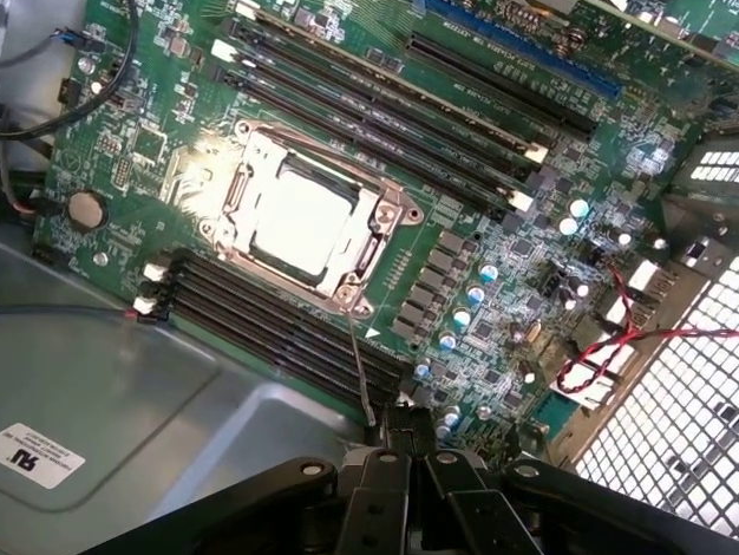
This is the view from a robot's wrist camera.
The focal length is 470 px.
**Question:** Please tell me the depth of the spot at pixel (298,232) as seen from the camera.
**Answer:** The camera sees the spot at pixel (298,232) at a depth of 23.2 centimeters.

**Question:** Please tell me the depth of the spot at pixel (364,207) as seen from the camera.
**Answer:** The camera sees the spot at pixel (364,207) at a depth of 22.2 centimeters.

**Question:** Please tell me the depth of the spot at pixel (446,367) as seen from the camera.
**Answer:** The camera sees the spot at pixel (446,367) at a depth of 24.7 centimeters.

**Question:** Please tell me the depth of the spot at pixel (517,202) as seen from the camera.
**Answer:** The camera sees the spot at pixel (517,202) at a depth of 20.1 centimeters.

